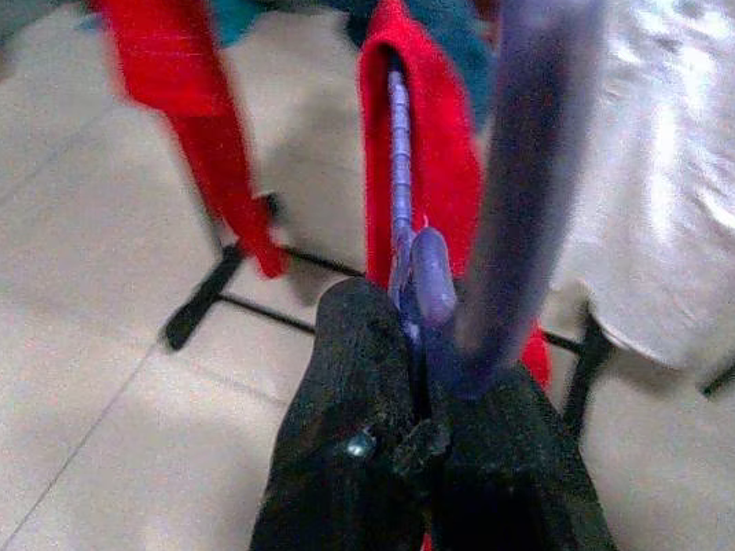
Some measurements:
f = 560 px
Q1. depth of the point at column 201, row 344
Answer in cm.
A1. 97.8cm

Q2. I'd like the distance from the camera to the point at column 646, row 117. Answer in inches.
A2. 18.8in

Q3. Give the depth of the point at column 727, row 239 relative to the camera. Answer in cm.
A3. 48.5cm

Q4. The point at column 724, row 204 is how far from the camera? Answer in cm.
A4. 46.5cm

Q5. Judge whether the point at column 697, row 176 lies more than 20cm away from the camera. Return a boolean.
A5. True

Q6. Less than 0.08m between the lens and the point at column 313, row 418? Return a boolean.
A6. True

